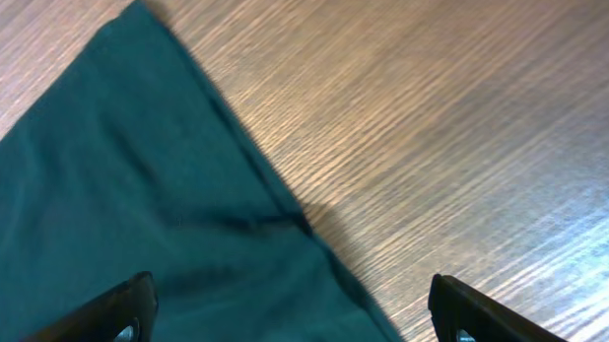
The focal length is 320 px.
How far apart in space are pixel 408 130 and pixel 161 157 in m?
0.157

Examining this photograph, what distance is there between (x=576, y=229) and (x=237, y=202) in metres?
0.180

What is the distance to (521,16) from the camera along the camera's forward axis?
0.559 feet

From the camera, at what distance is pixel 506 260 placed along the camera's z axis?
0.536 ft

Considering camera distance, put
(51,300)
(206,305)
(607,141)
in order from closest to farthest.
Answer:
(607,141) → (206,305) → (51,300)

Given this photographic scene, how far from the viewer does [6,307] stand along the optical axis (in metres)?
0.227

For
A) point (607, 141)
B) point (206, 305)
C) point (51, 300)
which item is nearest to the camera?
point (607, 141)

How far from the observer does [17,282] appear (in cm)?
22.7

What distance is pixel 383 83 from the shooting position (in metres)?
0.183

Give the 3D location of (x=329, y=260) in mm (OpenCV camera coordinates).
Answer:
(14, 51, 182)

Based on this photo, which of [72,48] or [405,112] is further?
[72,48]

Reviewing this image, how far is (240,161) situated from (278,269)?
0.227ft

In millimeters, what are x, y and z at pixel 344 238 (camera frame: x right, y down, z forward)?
(22, 38, 181)

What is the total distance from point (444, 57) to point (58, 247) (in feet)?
0.923

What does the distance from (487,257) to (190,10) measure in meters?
0.235

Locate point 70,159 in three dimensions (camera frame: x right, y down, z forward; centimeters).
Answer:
(-16.8, -0.9, 22.5)

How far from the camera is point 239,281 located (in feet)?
0.631

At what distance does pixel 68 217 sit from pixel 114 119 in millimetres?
77

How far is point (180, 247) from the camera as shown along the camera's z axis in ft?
0.663

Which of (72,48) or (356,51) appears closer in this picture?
(356,51)

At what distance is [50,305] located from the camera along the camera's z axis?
0.219 meters

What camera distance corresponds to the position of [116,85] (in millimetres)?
222

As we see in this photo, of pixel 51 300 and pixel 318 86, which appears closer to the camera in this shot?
pixel 318 86
